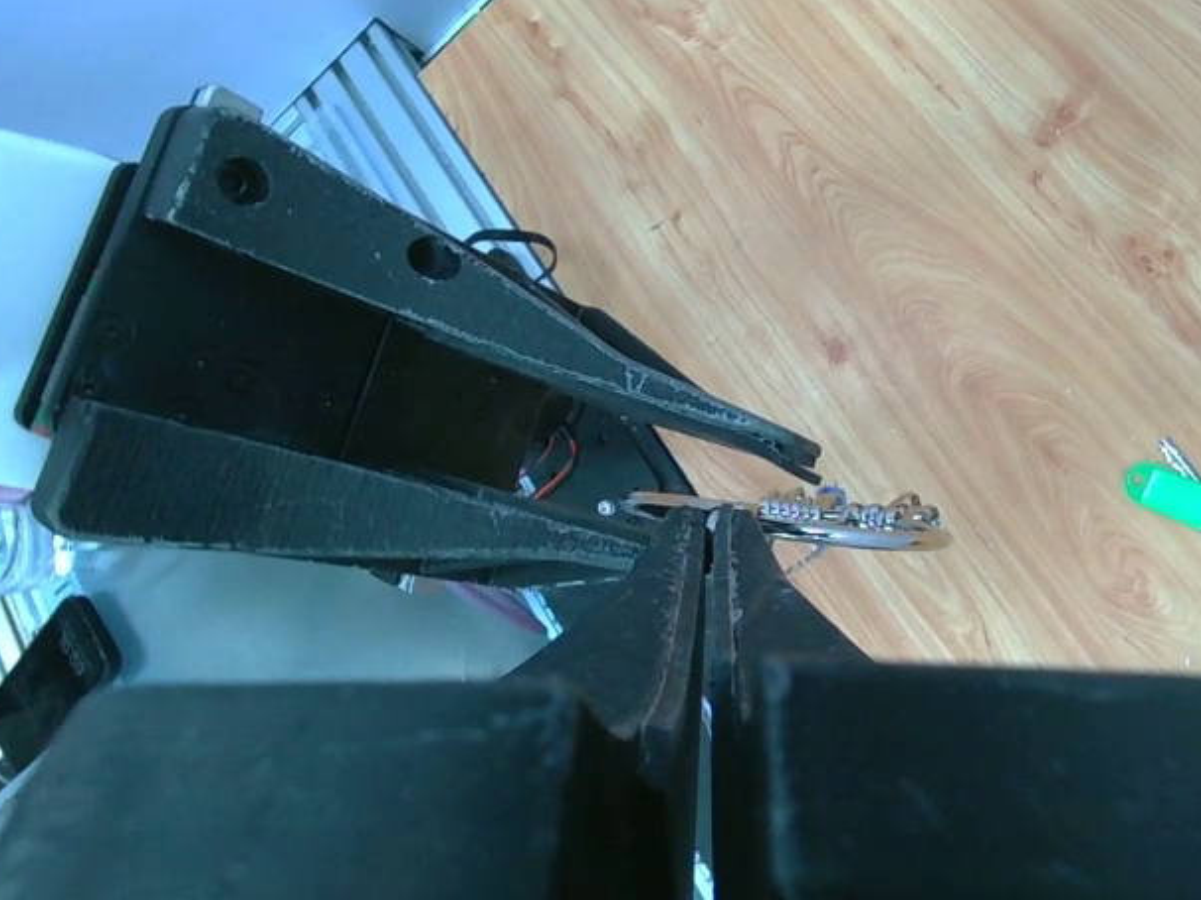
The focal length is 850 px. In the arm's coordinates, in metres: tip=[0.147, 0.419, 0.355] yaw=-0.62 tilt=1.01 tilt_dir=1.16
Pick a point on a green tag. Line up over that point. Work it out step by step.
Green tag: pixel (1180, 498)
Where the gripper would land: (898, 512)
Error right in the picture ≈ 0.138 m
Error up in the picture ≈ 0.006 m
Picture right, in the arm's axes = (cos(yaw), sin(yaw)) = (cos(-0.62), sin(-0.62)) = (0.814, -0.581)
Picture up, in the arm's axes = (-sin(yaw), cos(yaw)) = (0.581, 0.814)
Move = error right × picture right + error up × picture up = 0.138 × (0.814, -0.581) + 0.006 × (0.581, 0.814) = (0.116, -0.075) m
New position = tip + move = (0.147, 0.419) + (0.116, -0.075) = (0.263, 0.344) m
Length of the move = √(0.116² + (-0.075)²) = 0.138 m
Lined up to begin with (within 0.02 m)? 0.138 ≥ 0.02, so no
